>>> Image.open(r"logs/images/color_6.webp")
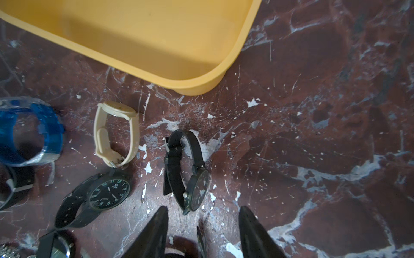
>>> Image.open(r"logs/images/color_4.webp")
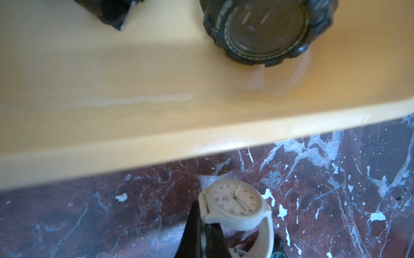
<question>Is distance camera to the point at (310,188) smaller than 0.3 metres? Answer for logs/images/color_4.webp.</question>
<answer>Yes</answer>
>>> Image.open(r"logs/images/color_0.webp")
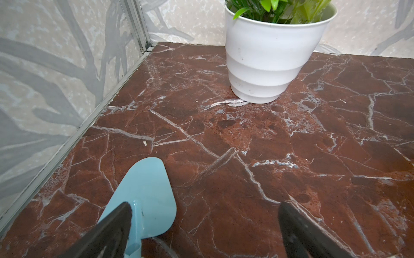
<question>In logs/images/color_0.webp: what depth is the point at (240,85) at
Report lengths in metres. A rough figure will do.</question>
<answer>Approx. 0.22 metres</answer>
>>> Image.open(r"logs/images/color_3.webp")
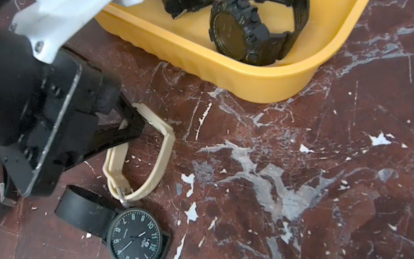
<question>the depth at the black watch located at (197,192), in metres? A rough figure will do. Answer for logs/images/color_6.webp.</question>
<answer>Approx. 0.14 metres</answer>
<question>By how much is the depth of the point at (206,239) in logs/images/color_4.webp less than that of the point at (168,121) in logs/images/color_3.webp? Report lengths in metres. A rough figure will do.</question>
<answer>0.18 metres</answer>
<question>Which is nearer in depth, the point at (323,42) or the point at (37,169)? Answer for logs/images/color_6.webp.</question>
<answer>The point at (323,42)</answer>
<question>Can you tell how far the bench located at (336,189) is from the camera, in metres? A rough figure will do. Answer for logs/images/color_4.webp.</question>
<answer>Approx. 0.14 metres</answer>
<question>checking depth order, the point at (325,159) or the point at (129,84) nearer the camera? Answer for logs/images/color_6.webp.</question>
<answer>The point at (325,159)</answer>
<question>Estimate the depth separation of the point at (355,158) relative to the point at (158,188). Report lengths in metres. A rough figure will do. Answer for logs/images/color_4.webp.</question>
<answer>Approx. 0.05 metres</answer>
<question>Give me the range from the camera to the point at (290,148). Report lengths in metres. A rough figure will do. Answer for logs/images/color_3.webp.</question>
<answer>Approx. 0.23 metres</answer>
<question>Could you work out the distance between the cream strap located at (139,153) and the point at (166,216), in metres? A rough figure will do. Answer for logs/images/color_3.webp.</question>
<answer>Approx. 0.05 metres</answer>
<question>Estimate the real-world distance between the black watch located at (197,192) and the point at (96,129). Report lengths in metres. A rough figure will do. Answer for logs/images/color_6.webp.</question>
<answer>Approx. 0.13 metres</answer>
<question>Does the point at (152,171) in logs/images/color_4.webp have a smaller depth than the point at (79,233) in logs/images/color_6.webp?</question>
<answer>Yes</answer>
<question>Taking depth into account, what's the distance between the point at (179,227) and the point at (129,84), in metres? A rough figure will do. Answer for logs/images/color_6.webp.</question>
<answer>Approx. 0.17 metres</answer>
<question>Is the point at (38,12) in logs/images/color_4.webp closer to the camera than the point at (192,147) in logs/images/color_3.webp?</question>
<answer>Yes</answer>
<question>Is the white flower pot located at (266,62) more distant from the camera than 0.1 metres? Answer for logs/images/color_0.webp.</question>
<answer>Yes</answer>
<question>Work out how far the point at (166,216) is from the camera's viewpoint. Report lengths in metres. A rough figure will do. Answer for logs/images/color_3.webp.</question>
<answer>Approx. 0.22 metres</answer>
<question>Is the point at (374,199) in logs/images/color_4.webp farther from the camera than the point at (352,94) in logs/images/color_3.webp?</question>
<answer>No</answer>
